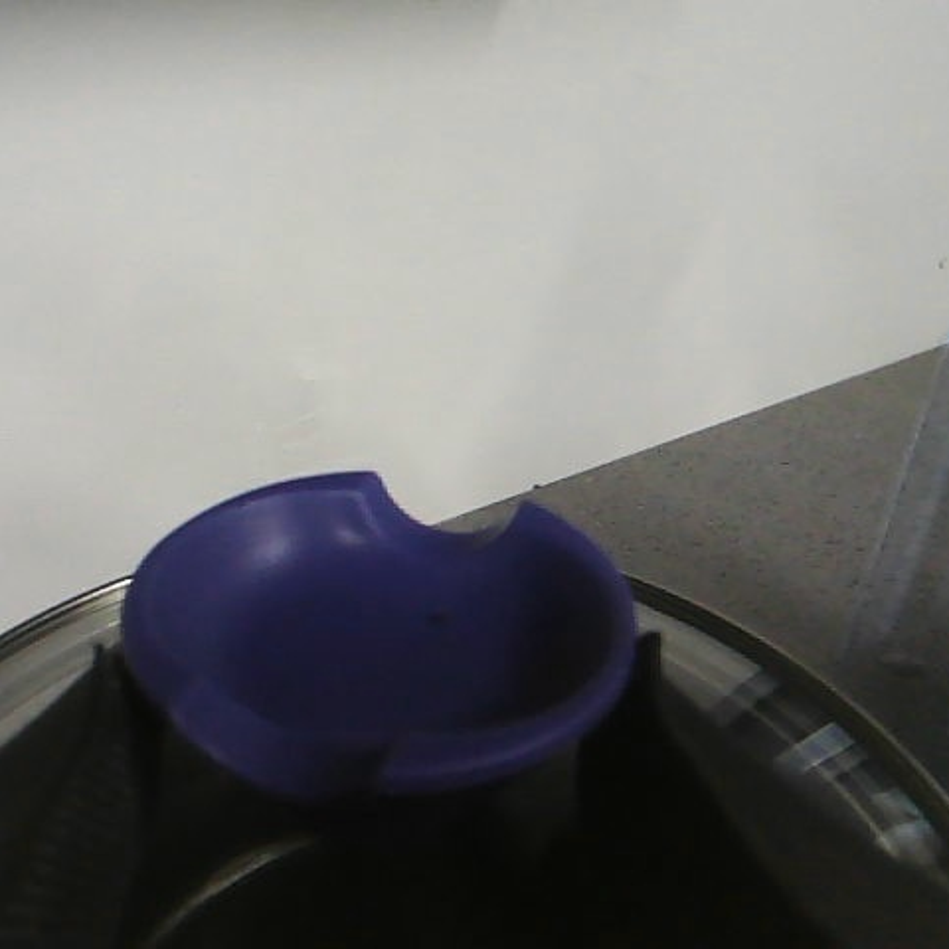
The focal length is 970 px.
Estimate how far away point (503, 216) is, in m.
0.439
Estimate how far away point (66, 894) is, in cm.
9.1
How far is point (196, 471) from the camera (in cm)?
41.2
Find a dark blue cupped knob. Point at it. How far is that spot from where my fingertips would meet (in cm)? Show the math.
Where the fingertips would meet: at (375, 712), depth ~ 11.6 cm
Dark blue cupped knob: at (378, 641), depth ~ 11.7 cm
Forward = object depth - fingertip depth = 11.7 - 11.6 = 0.1 cm
Right of the fingertips ~ 0.0 cm
Down from the fingertips ~ -0.8 cm
Total distance = sqrt(forward**2 + right**2 + down**2) = sqrt(0.1**2 + 0.0**2 + (-0.8)**2) = 0.8 cm
